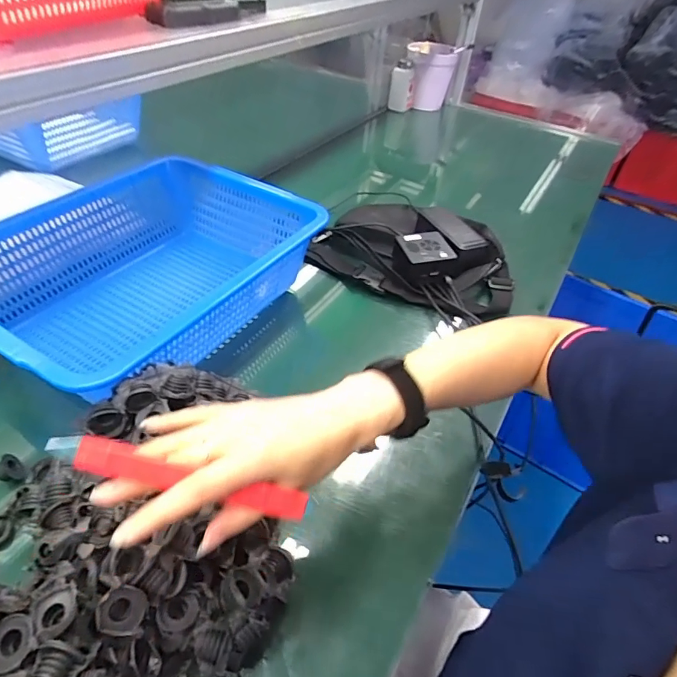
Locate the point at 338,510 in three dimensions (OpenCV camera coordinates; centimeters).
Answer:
(0.0, 16.5, 44.1)

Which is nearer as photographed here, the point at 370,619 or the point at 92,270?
the point at 370,619

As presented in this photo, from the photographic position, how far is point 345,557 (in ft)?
1.375

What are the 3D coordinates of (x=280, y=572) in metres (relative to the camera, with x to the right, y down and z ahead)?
(-0.047, 0.190, 0.372)

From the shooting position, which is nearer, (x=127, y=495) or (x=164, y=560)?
(x=127, y=495)

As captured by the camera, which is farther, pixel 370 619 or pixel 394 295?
pixel 394 295

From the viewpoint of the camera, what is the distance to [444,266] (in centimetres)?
66.7

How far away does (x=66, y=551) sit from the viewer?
33.1 cm

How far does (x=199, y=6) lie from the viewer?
53.4 centimetres

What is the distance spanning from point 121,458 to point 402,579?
280 mm

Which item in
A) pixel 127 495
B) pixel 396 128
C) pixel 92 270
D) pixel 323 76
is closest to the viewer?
pixel 127 495

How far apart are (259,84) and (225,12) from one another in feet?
3.159

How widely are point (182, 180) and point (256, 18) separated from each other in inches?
9.61

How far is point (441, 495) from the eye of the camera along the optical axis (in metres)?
0.465

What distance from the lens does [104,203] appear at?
2.096 ft

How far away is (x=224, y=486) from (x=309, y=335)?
1.868ft

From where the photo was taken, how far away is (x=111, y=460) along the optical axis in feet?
0.847

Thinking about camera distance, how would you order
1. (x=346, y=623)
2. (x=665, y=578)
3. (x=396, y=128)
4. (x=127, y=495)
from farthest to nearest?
(x=396, y=128) > (x=346, y=623) > (x=127, y=495) > (x=665, y=578)

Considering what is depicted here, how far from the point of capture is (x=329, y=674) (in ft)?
1.151

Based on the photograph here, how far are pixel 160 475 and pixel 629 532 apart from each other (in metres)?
0.237

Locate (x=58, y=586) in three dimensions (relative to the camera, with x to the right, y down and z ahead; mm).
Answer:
(-179, 158, 292)

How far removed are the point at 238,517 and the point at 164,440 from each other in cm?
6.7

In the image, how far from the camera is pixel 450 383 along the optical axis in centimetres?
35.3
